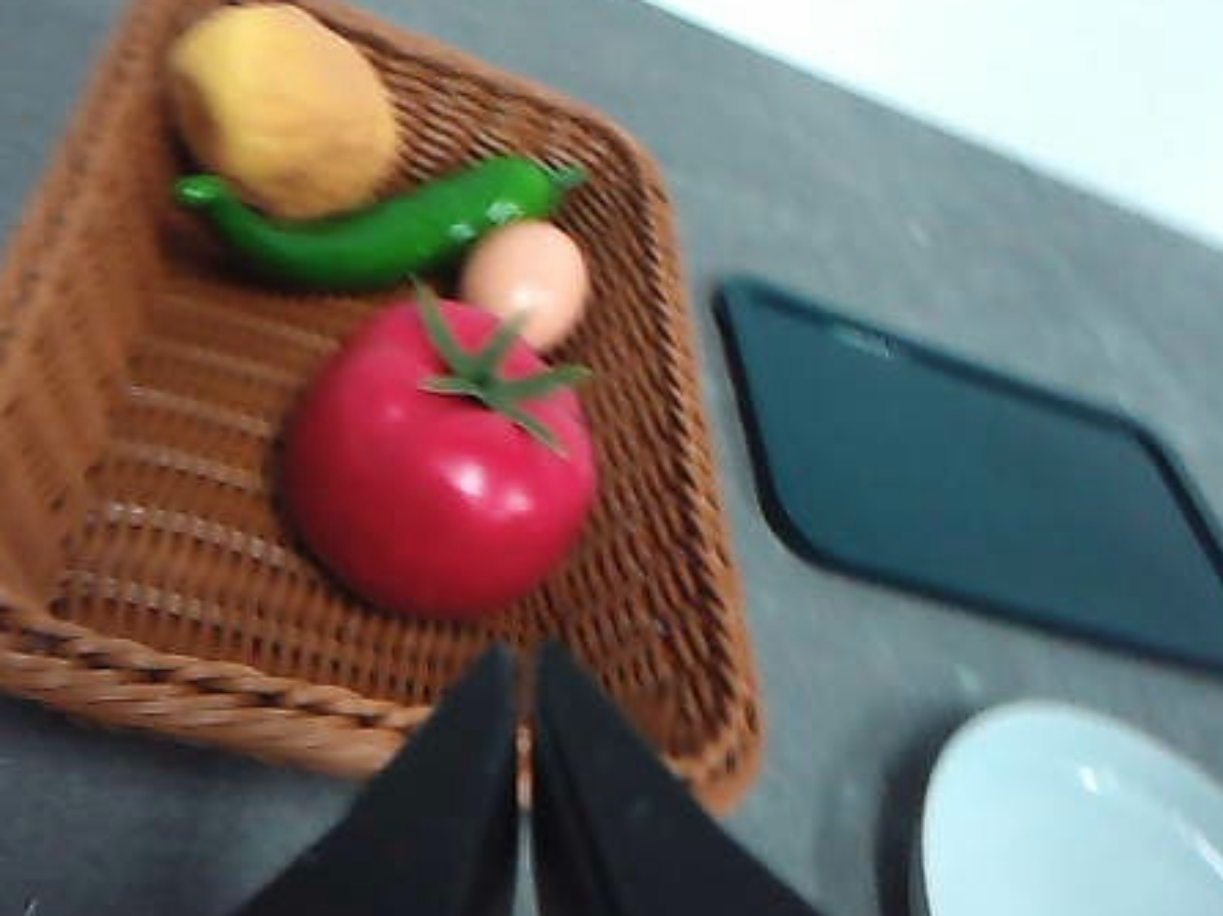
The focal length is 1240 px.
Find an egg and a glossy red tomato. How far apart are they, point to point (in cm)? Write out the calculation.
Egg: at (525, 270), depth ~ 41.4 cm
Glossy red tomato: at (423, 495), depth ~ 29.3 cm
Gap in the image plane ~ 6.8 cm
Depth gap = 41.4 - 29.3 = 12.1 cm
Straight-line distance = sqrt(gap in the image plane**2 + depth gap**2) = sqrt(6.8**2 + 12.1**2) = 13.9 cm
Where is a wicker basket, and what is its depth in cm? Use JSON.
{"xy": [94, 558], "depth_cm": 31.0}
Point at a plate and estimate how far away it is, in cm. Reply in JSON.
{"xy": [1098, 887], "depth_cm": 39.8}
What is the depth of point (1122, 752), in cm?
43.5
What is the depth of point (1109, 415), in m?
0.636
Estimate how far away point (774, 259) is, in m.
0.604
